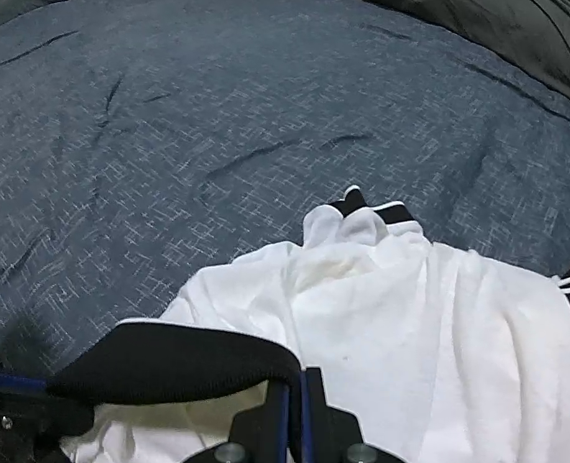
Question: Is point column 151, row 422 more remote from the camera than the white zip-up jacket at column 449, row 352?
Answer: nope

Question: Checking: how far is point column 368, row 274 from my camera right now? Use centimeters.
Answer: 19.4 centimeters

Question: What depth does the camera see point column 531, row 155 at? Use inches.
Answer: 15.4 inches

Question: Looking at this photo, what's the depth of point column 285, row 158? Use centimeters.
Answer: 33.6 centimeters

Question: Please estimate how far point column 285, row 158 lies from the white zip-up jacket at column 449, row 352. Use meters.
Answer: 0.221 meters

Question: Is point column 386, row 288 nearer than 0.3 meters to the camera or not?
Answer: yep

